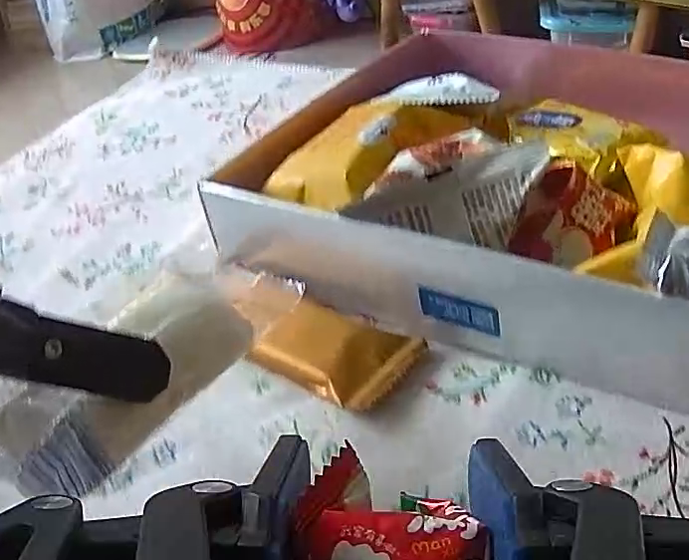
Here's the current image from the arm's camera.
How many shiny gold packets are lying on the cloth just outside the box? There is one shiny gold packet on the cloth.
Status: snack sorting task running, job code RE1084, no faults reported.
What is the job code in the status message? RE1084
Which of the spot at column 460, row 548 or the box located at column 521, row 312 is the shorter distance from the camera? spot at column 460, row 548
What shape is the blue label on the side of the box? A rectangle
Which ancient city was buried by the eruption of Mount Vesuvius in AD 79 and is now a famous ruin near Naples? Pompeii
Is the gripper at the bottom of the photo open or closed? The gripper is open, with its jaws apart.
